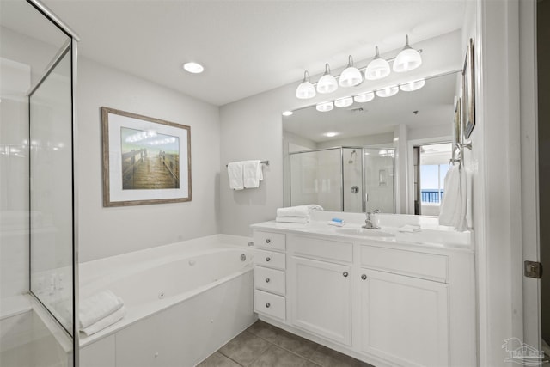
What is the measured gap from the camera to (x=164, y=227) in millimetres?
2506

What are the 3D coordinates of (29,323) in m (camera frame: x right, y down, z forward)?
(-1.20, 0.68, 1.14)

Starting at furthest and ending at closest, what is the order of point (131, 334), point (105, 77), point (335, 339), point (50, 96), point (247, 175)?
point (247, 175)
point (105, 77)
point (335, 339)
point (131, 334)
point (50, 96)

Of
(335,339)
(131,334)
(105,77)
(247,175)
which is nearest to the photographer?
(131,334)

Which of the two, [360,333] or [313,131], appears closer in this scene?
[360,333]

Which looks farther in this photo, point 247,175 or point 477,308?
point 247,175

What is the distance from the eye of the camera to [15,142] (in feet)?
3.55

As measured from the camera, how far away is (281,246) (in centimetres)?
199

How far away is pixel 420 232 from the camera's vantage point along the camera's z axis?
168 centimetres

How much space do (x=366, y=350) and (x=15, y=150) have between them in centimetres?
228

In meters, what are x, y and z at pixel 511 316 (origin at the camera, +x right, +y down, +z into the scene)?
(0.86, 0.48, 0.85)

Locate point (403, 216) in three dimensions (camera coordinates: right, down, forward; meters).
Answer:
(1.05, 0.27, 1.90)

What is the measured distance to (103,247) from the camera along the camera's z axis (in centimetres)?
203

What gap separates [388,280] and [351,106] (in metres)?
1.50

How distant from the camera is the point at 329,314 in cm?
173

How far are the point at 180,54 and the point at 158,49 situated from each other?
16cm

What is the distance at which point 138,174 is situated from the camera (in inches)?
90.3

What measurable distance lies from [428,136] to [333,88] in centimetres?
85

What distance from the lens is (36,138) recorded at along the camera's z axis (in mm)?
1140

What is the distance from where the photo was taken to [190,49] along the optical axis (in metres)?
1.87

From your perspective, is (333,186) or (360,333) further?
(333,186)

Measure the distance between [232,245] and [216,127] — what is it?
5.10ft

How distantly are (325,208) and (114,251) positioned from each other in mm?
1995
